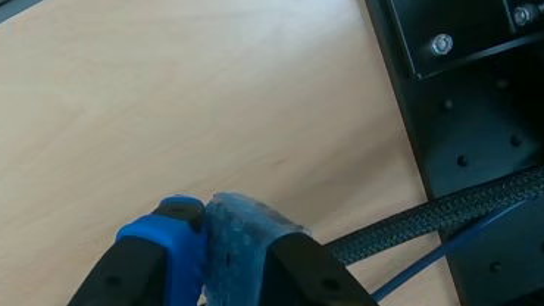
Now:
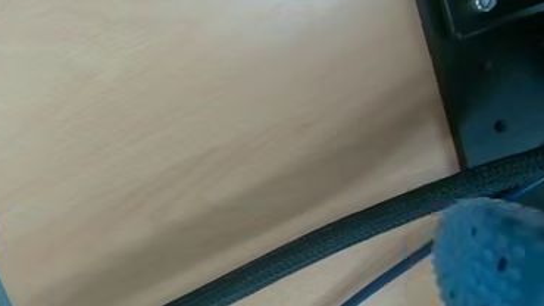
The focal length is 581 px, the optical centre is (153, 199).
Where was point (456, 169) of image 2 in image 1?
[423, 200]
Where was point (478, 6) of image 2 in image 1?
[436, 50]
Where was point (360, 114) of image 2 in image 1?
[332, 150]
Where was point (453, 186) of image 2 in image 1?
[419, 215]
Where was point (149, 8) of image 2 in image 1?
[131, 51]
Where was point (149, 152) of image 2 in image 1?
[131, 186]
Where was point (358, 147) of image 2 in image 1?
[330, 182]
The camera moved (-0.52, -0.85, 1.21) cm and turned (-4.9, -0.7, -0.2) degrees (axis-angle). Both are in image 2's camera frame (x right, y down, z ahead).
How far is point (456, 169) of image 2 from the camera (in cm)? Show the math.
In image 1: (423, 200)
Lens distortion: small
With the camera's turn undone = (423, 200) rotated by (4.9, 0.7, 0.2) degrees = (433, 151)
Disparity in x = 433 - 456 = -23 px
Pixels from centre = 433 - 153 = 280 px
Depth = (focal length * move right - pixels from centre * move ahead) / disparity = (581 * (-0.52) - 280 * 1.21) / (-23) = (-302.12 - 338.8) / (-23) = -640.92 / (-23) = 27.9 cm
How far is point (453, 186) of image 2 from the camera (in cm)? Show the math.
In image 1: (419, 215)
Lens distortion: small
With the camera's turn undone = (419, 215) rotated by (4.9, 0.7, 0.2) degrees = (428, 166)
Disparity in x = 428 - 453 = -25 px
Pixels from centre = 428 - 153 = 275 px
Depth = (focal length * move right - pixels from centre * move ahead) / disparity = (581 * (-0.52) - 275 * 1.21) / (-25) = (-302.12 - 332.75) / (-25) = -634.87 / (-25) = 25.4 cm
